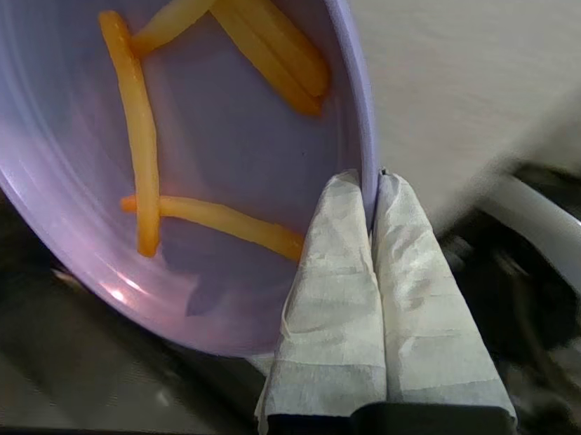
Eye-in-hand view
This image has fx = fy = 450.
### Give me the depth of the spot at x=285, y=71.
About 14.8 centimetres

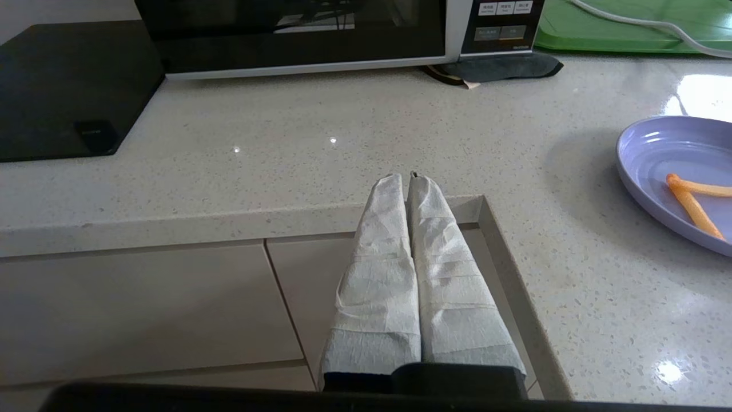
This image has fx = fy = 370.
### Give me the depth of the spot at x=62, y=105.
About 47.5 centimetres

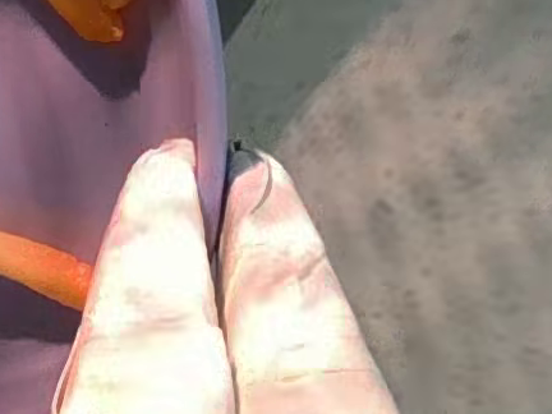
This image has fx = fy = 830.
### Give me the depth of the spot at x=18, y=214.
About 16.8 centimetres

